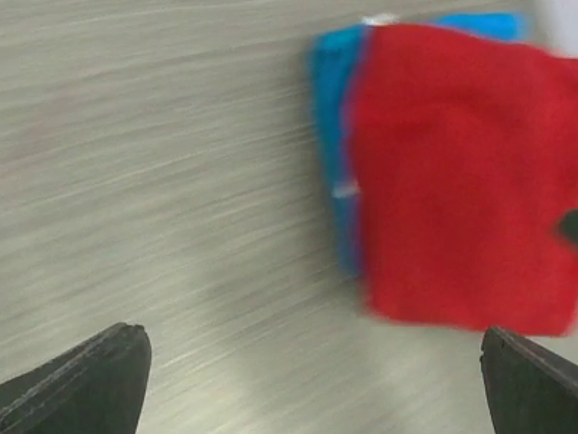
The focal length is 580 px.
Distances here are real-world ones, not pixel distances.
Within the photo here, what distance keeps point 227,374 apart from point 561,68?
13.39 inches

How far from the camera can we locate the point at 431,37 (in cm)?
38.8

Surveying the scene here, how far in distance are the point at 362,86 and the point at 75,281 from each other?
0.728 feet

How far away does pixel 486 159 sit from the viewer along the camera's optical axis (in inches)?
15.66

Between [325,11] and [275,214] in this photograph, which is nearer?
[275,214]

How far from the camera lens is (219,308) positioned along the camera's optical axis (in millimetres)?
382

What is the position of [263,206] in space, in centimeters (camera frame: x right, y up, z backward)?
(-1.7, 0.7, -41.0)

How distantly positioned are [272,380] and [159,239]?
0.399ft

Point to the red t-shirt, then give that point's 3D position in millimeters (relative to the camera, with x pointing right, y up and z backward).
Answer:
(481, 194), at (133, 15, -394)

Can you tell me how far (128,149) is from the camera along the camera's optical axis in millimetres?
372

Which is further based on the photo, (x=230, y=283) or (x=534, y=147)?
(x=534, y=147)

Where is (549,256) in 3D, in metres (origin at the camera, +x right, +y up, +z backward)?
(0.197, -0.030, -0.423)

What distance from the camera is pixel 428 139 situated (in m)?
0.382

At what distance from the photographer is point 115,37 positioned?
15.00 inches

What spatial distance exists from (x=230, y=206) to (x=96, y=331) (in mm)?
118

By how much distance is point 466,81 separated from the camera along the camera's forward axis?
0.393m

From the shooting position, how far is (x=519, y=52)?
430 mm

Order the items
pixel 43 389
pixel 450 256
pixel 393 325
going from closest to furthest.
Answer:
pixel 43 389 < pixel 450 256 < pixel 393 325
